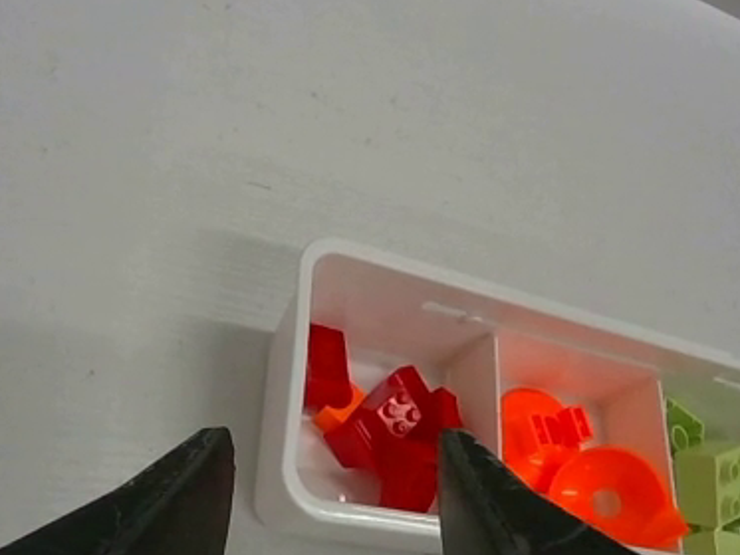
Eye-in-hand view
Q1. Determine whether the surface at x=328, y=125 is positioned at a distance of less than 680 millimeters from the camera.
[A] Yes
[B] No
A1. A

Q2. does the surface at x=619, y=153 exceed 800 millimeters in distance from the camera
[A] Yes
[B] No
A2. B

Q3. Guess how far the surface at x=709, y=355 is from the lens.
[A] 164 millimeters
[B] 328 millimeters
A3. B

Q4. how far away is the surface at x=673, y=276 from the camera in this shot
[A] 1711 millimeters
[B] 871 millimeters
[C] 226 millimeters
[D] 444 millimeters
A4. D

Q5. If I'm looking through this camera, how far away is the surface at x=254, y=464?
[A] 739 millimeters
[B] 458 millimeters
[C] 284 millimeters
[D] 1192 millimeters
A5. C

